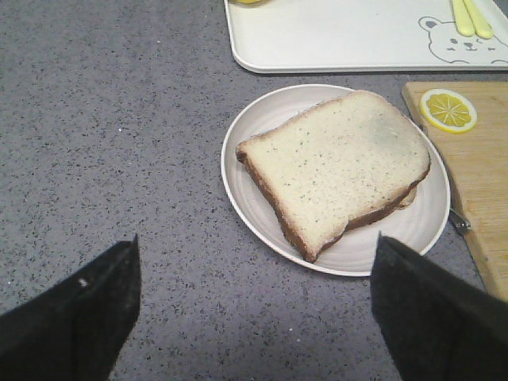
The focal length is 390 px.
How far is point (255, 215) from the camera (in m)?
0.33
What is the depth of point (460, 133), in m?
0.39
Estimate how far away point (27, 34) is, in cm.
42.9
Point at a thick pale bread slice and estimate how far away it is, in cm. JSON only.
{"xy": [334, 170], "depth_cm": 31.3}
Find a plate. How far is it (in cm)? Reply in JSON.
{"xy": [417, 225], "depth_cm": 33.6}
